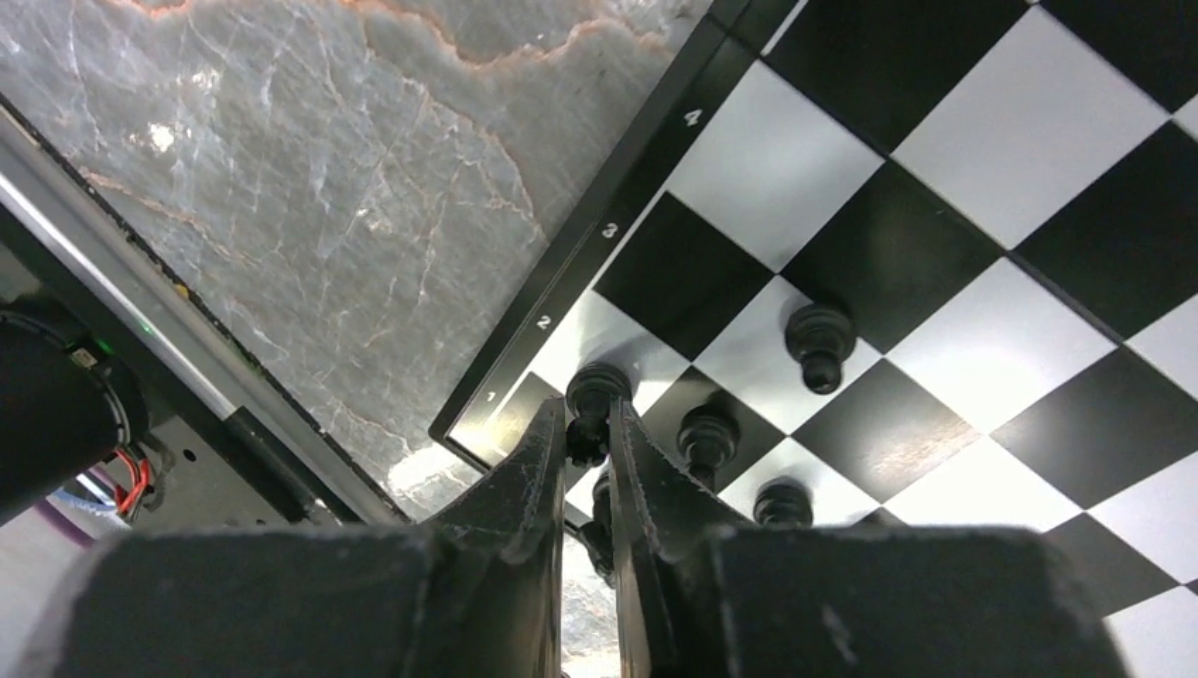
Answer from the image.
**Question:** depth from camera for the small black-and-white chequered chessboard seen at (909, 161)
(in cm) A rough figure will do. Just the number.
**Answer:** 12

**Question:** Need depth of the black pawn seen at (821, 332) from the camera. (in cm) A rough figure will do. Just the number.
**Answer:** 13

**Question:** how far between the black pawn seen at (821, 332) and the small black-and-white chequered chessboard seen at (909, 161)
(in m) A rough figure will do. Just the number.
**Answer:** 0.04

